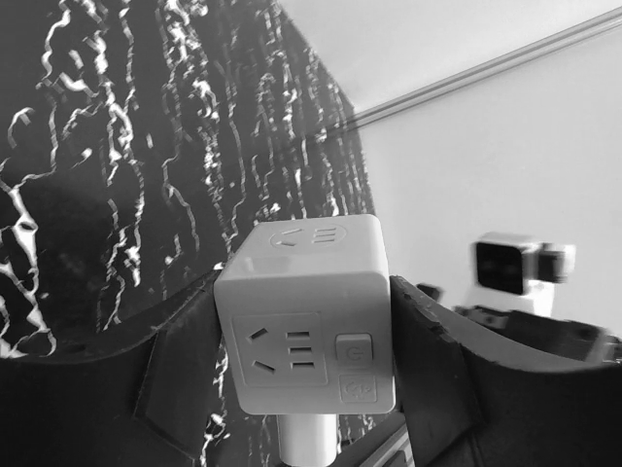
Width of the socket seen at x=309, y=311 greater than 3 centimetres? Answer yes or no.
Yes.
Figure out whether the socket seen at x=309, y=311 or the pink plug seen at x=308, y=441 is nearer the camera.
The socket.
